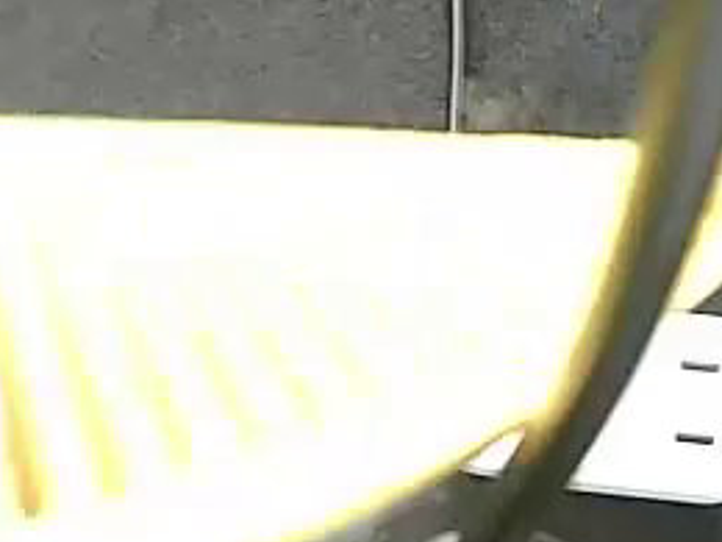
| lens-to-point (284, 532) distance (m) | 0.057 |
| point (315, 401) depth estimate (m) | 0.062 |
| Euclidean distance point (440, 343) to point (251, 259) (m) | 0.011 |
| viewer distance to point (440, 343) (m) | 0.067 |
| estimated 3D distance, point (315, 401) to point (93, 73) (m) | 0.189 |
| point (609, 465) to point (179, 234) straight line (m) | 0.144 |
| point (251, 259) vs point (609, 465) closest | point (251, 259) |
